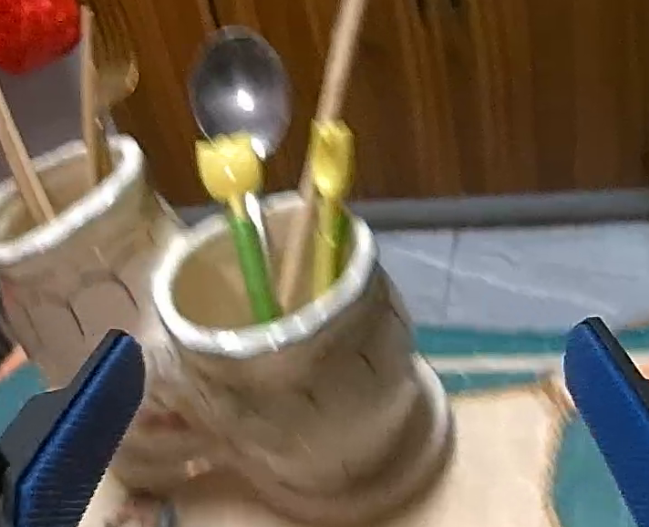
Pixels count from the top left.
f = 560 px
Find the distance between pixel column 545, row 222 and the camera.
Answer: 44.4 in
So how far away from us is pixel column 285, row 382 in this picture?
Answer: 7.0 in
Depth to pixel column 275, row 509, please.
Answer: 9.6 in
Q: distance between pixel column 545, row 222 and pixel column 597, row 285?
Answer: 8.0 in
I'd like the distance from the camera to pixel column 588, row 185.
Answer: 41.0 in
